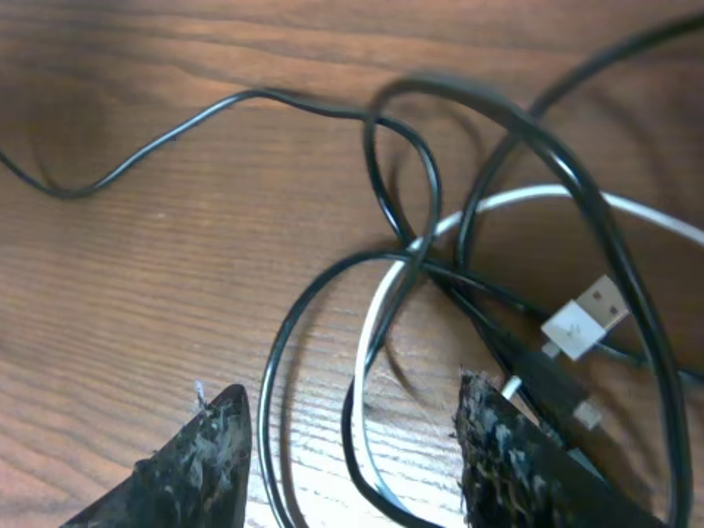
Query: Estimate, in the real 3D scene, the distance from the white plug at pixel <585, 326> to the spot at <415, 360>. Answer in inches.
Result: 2.2 inches or so.
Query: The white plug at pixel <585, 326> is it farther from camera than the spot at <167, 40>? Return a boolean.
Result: false
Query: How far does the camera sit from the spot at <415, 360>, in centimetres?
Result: Close to 17.1 centimetres.
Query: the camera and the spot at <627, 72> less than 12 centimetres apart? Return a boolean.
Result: false
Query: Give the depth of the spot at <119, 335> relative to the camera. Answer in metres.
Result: Approximately 0.206 metres.
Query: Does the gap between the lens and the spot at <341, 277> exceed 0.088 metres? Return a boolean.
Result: true
